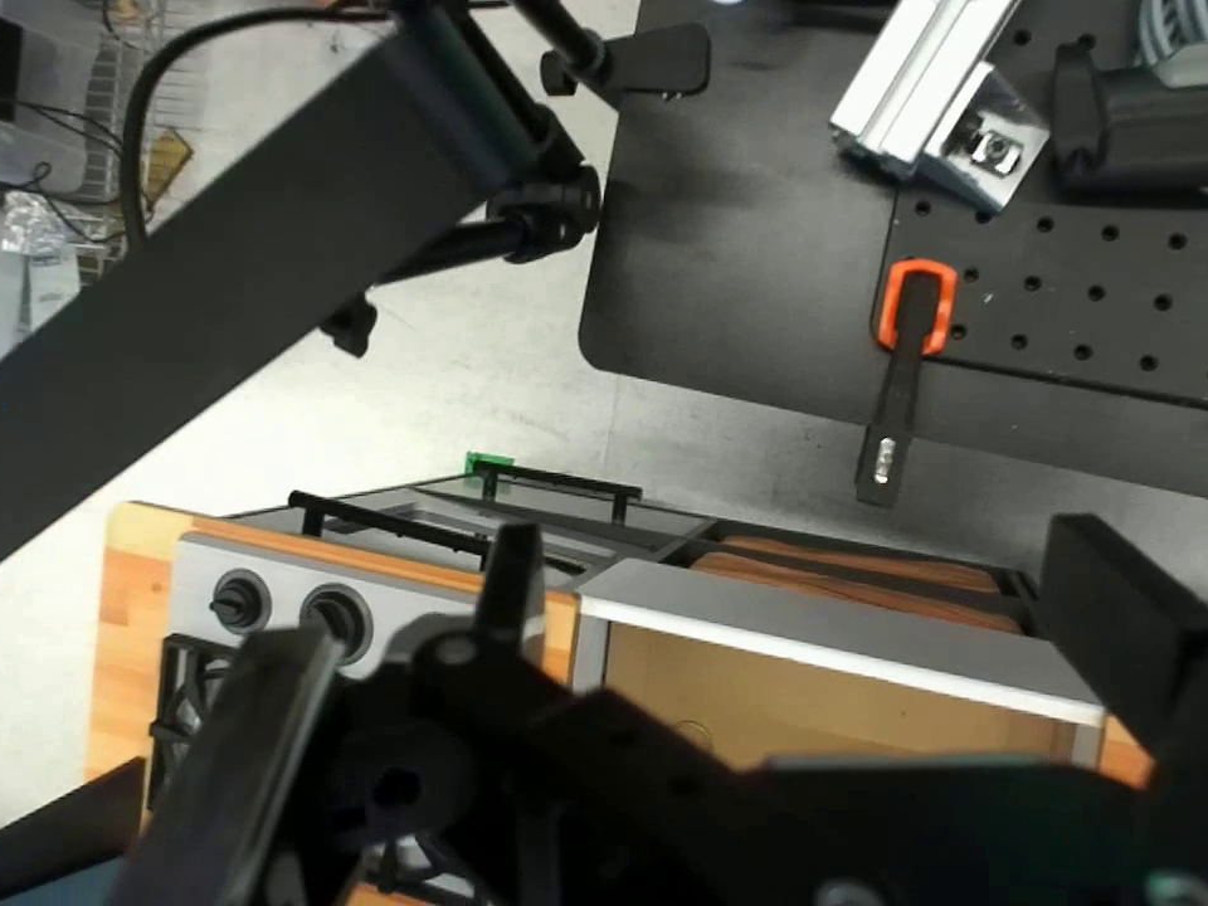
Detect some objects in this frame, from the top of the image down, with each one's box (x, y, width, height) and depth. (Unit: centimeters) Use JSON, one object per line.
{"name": "orange and black clamp", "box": [856, 259, 102, 248], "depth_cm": 41.4}
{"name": "toy kitchen stove", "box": [147, 463, 554, 442], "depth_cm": 68.3}
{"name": "open drawer", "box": [571, 560, 534, 208], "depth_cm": 69.7}

